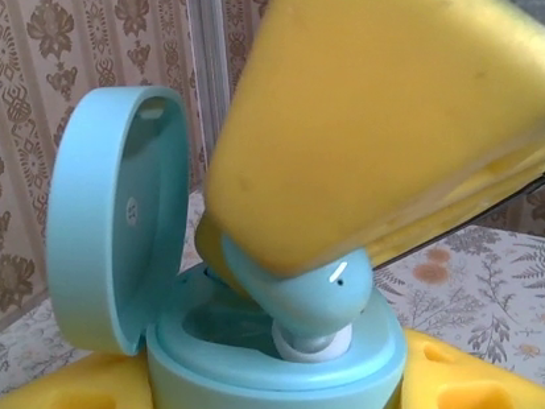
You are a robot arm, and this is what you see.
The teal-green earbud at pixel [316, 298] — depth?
In this image, the depth of the teal-green earbud at pixel [316, 298] is roughly 0.058 metres.
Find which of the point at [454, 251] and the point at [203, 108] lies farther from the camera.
Comparing the point at [454, 251] with the point at [203, 108], the object at greater depth is the point at [203, 108].
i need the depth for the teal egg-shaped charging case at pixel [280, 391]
From the lens, the teal egg-shaped charging case at pixel [280, 391] is about 0.062 metres away.
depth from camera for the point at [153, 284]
The picture puts the point at [153, 284] at a depth of 0.092 metres.
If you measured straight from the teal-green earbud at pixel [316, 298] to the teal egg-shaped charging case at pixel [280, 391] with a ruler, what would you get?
The distance of the teal-green earbud at pixel [316, 298] from the teal egg-shaped charging case at pixel [280, 391] is about 0.013 metres.
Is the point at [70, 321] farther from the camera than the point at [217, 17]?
No
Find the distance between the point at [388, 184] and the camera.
Along the camera's viewing axis, the point at [388, 184] is 0.050 metres out.
